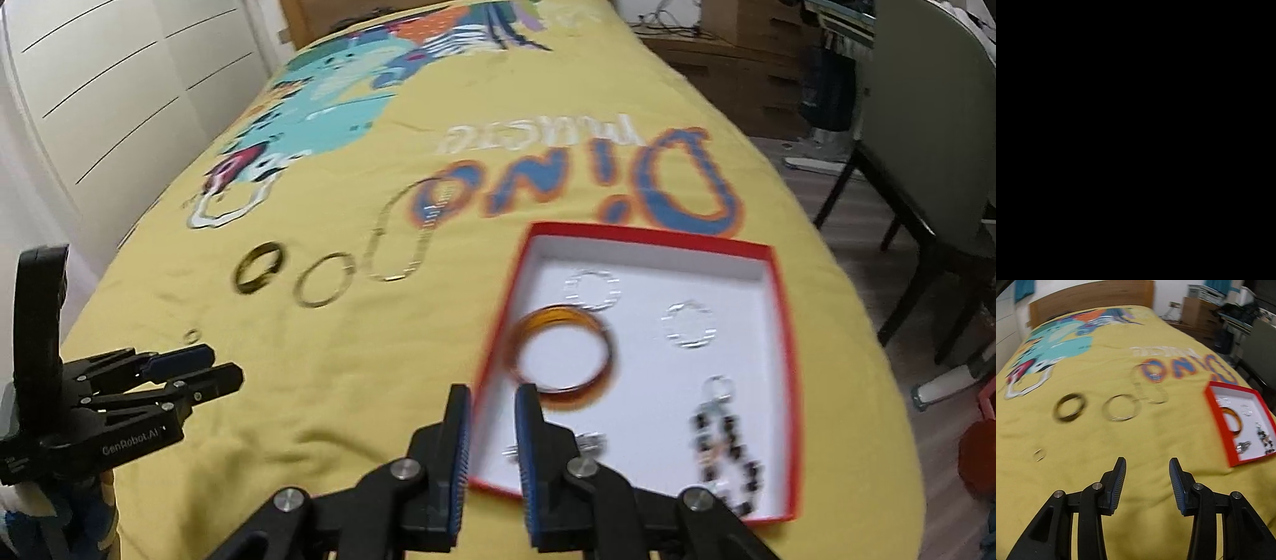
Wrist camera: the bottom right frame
Question: Which has the larger depth value, the box at pixel column 1230, row 386 or the spot at column 1087, row 428? Answer in JSON.
Answer: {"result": "box at pixel column 1230, row 386"}

Question: Order the spot at column 1097, row 462 and the spot at column 1257, row 395 by distance to the camera: which is closest? Answer in JSON.
Answer: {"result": "spot at column 1097, row 462"}

Question: closer one? the spot at column 1038, row 396 / the spot at column 1187, row 331
Answer in JSON.
Answer: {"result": "spot at column 1038, row 396"}

Question: Measure the spot at column 1038, row 396 to the box at pixel column 1230, row 386, straight line. (in cm) Answer in JSON.
Answer: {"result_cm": 52.2}

Question: What distance is the spot at column 1061, row 461 from the camera at (cm)? Answer in JSON.
Answer: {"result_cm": 19.4}

Question: Let me know the depth of the spot at column 1125, row 325. (in cm) Answer in JSON.
Answer: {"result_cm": 71.4}

